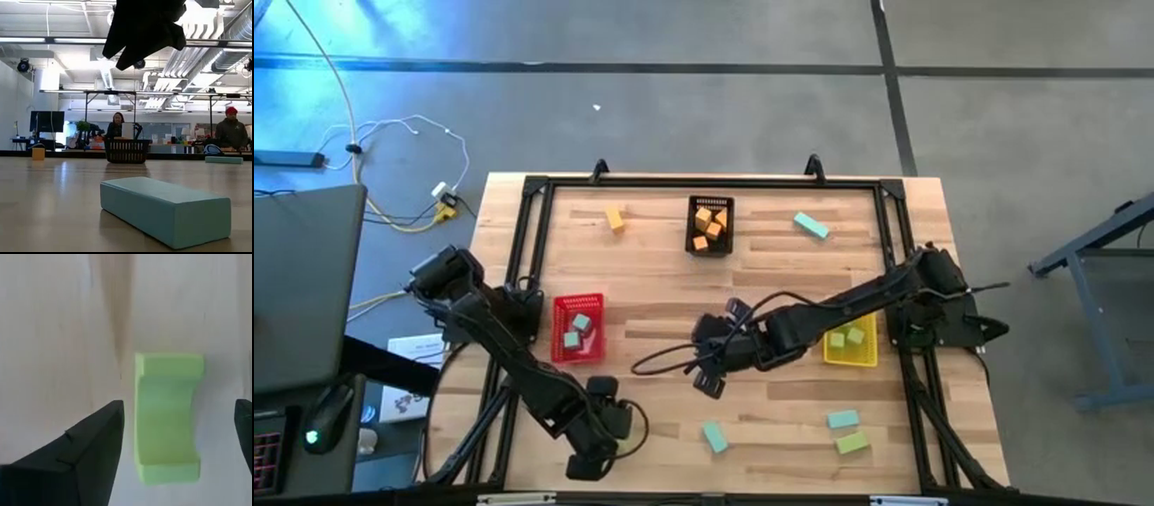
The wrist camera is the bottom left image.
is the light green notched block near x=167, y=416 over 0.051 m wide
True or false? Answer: false
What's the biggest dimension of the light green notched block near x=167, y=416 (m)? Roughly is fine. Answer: approximately 0.06 m
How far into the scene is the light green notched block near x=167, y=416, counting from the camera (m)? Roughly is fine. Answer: approximately 0.14 m
